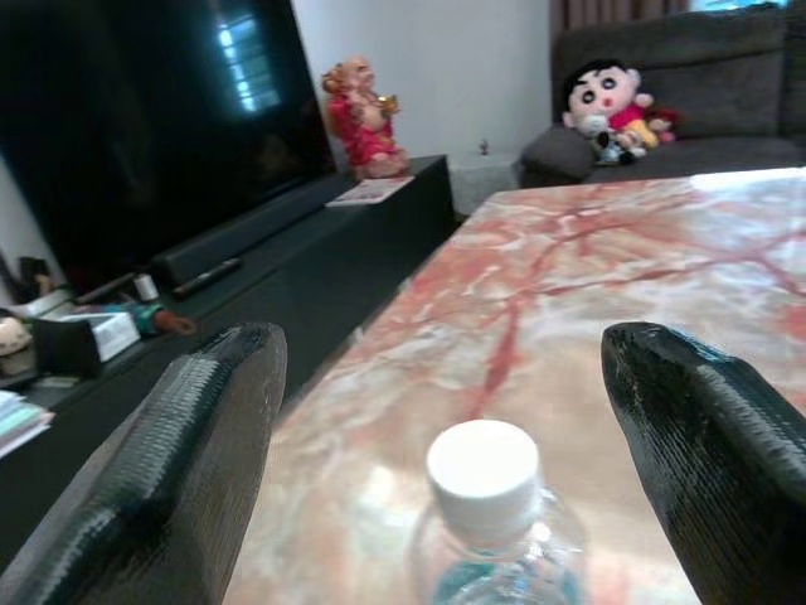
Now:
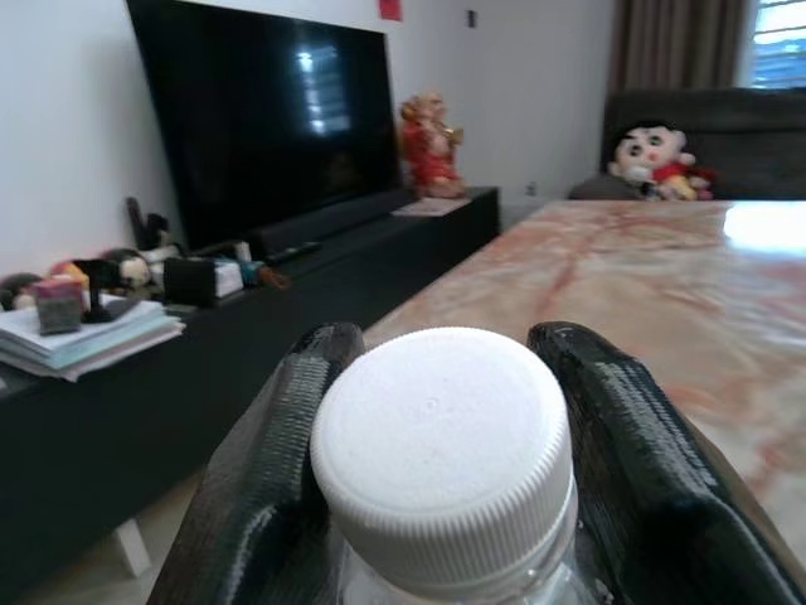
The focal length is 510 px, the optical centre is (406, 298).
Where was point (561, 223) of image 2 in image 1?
[502, 235]
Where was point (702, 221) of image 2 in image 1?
[679, 216]
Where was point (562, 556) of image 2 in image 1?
out of view
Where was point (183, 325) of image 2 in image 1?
[51, 415]
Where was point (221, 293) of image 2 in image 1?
[107, 355]
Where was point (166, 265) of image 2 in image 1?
[36, 330]
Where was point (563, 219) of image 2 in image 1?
[505, 228]
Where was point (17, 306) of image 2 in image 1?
out of view
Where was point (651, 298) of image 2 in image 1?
hidden
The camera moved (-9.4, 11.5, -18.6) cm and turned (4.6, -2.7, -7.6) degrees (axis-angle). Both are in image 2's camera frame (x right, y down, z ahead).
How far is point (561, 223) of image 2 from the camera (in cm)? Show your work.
Same point in image 1: (502, 235)
Lens distortion: small
With the camera's turn undone = (502, 235) rotated by (-4.6, 2.7, 7.6) degrees = (531, 291)
Shift in y = 291 − 223 = 68 px
Pixels from centre = 291 − 298 = -7 px
Depth = (focal length × move down − pixels from centre × move ahead) ÷ shift = (510 × 11.5 − (-7) × (-18.6)) ÷ 68 = (5865 − 130.2) ÷ 68 = 5734.8 ÷ 68 = 84.3 cm
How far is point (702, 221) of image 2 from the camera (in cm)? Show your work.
Same point in image 1: (679, 216)
Lens distortion: small
With the camera's turn undone = (679, 216) rotated by (-4.6, 2.7, 7.6) degrees = (715, 295)
Shift in y = 295 − 221 = 74 px
Pixels from centre = 295 − 298 = -3 px
Depth = (focal length × move down − pixels from centre × move ahead) ÷ shift = (510 × 11.5 − (-3) × (-18.6)) ÷ 74 = (5865 − 55.8) ÷ 74 = 5809.2 ÷ 74 = 78.5 cm
